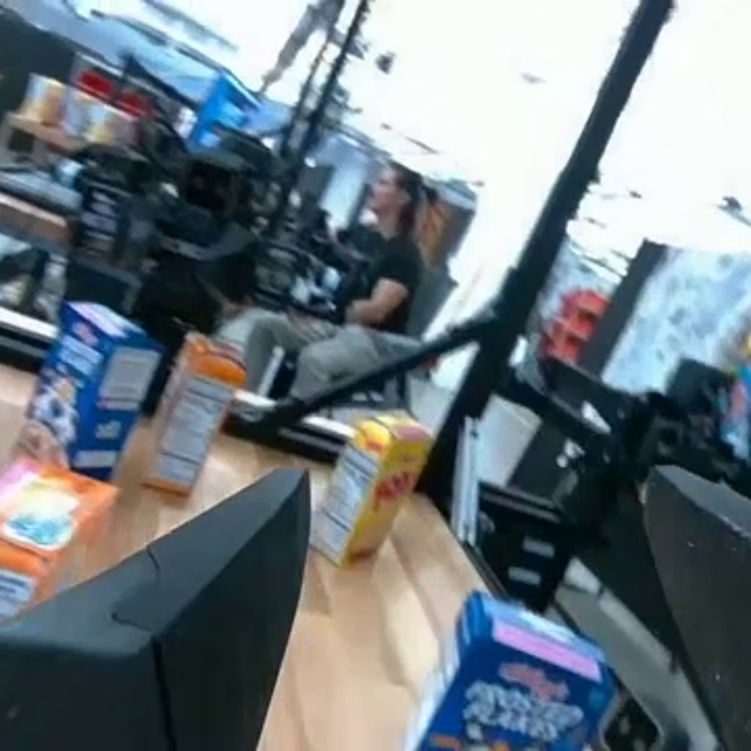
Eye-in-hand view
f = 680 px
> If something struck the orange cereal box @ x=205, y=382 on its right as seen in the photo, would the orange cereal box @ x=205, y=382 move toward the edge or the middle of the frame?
the edge
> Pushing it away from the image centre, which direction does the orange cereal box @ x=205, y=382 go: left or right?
left
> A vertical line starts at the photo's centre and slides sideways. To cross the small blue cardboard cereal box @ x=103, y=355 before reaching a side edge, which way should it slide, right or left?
left
